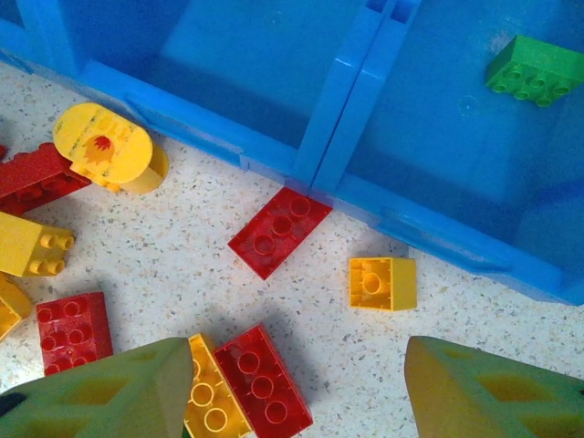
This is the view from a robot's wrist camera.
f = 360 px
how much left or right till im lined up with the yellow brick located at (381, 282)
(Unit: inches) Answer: About 2.0 in to the right, I think.
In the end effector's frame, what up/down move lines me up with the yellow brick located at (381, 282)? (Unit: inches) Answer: For the arm to point straight at the yellow brick located at (381, 282), its up/down shift in the end effector's frame is 2.2 in down.
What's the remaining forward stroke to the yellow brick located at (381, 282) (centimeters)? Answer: The yellow brick located at (381, 282) is 10.8 cm ahead.
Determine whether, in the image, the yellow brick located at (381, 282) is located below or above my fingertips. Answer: The yellow brick located at (381, 282) appears above the fingertips in the image.
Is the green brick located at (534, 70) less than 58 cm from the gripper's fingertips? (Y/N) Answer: Y
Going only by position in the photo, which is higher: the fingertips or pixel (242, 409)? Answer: In the photo, the fingertips appear higher than pixel (242, 409).
